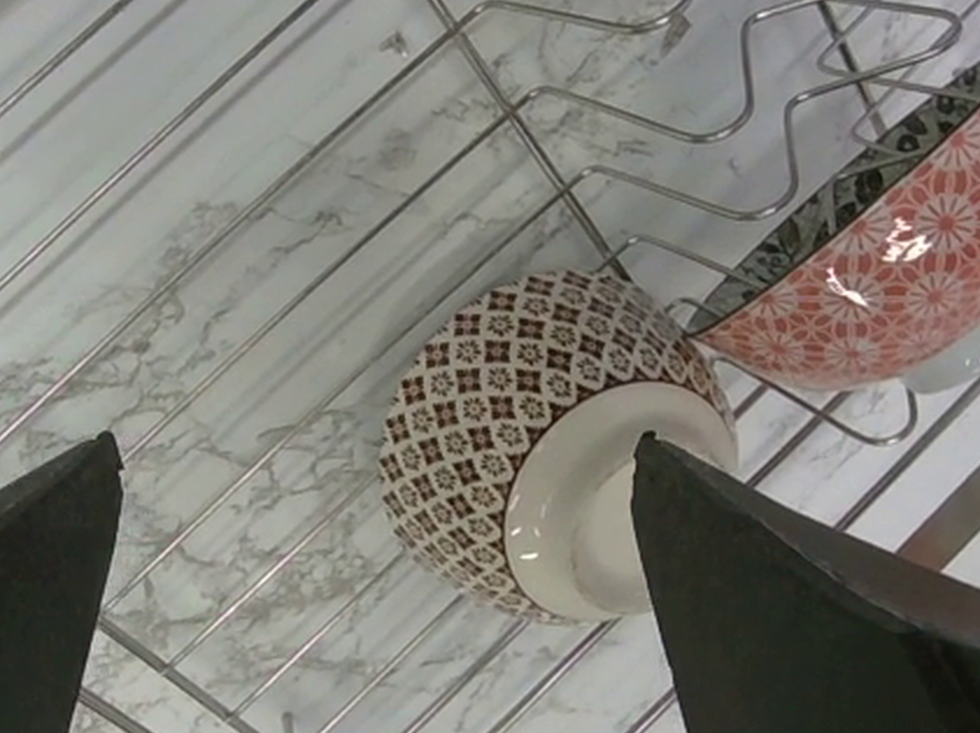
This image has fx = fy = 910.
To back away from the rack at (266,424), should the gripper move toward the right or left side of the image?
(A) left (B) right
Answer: B
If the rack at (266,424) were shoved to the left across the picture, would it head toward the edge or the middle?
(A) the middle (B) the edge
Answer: B
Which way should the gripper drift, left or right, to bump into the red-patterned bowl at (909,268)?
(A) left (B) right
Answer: B
